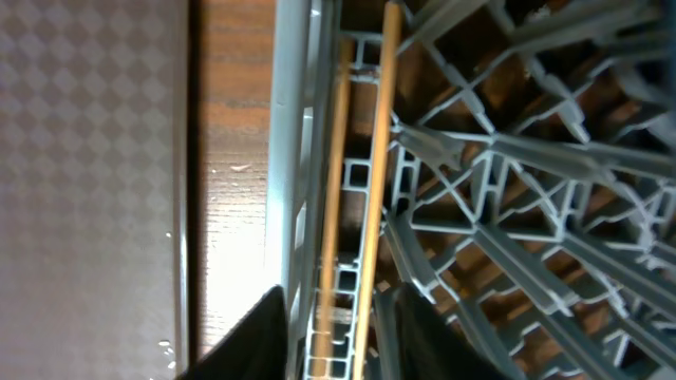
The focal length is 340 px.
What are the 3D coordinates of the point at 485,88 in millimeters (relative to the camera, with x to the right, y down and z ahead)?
(86, -57, 194)

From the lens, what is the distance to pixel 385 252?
223 mm

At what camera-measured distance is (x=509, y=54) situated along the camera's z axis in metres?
0.180

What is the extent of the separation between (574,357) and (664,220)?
0.098 m

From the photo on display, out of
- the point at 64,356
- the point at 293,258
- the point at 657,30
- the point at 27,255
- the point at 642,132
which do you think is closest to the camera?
the point at 293,258

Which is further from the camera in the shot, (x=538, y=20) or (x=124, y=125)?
(x=124, y=125)

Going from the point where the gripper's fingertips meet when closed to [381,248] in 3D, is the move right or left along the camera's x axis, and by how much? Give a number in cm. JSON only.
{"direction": "right", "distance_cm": 3.1}

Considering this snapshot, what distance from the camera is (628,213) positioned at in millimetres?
193

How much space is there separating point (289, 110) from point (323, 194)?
96mm

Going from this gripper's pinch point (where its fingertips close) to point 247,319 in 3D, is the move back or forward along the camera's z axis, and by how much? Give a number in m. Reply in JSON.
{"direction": "back", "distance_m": 0.019}

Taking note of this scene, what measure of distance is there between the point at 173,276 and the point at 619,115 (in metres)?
0.293

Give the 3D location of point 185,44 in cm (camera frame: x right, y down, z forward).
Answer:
(-8.4, -8.1, 19.2)

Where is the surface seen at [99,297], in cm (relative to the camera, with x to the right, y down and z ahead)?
(-16.3, 7.6, 23.6)

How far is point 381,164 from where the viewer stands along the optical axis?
189 mm

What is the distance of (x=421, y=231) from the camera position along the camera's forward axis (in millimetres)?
213

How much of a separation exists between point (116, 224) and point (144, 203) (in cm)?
2.5

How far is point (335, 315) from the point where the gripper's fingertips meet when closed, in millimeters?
138

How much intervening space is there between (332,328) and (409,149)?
12.7 centimetres

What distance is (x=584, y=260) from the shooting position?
185mm

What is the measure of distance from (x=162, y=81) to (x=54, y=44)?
6.3 cm

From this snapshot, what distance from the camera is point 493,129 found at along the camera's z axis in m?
0.189

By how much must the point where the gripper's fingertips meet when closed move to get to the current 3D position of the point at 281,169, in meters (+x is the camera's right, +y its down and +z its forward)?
(-0.017, -0.041, 0.017)

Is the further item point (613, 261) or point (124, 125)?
point (124, 125)

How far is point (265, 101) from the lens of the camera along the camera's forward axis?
0.202 m

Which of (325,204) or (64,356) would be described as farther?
(64,356)

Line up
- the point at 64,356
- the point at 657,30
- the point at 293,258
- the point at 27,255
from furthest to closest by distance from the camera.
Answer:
1. the point at 64,356
2. the point at 27,255
3. the point at 657,30
4. the point at 293,258

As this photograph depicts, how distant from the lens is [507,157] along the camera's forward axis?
17.7 cm
